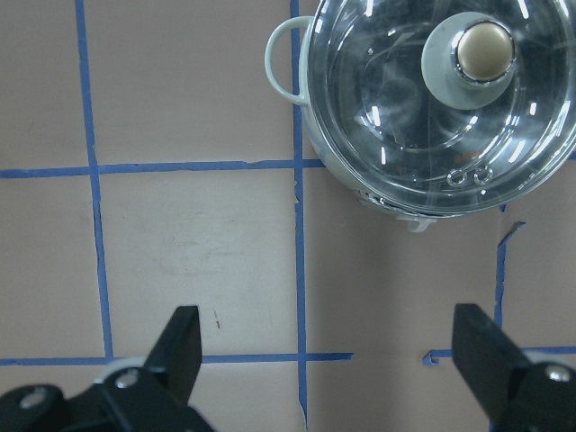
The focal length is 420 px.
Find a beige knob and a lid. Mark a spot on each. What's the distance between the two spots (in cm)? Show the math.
Beige knob: at (484, 54), depth ≈ 28.1 cm
Lid: at (441, 98), depth ≈ 30.8 cm
Difference across the image ≈ 2.9 cm
Depth difference = 30.8 - 28.1 = 2.7 cm
Straight-line distance = √(difference across the image² + depth difference²) = √(2.9² + 2.7²) = 4.0 cm
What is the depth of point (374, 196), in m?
0.366
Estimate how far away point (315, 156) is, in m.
0.483
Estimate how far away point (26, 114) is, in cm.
48.0
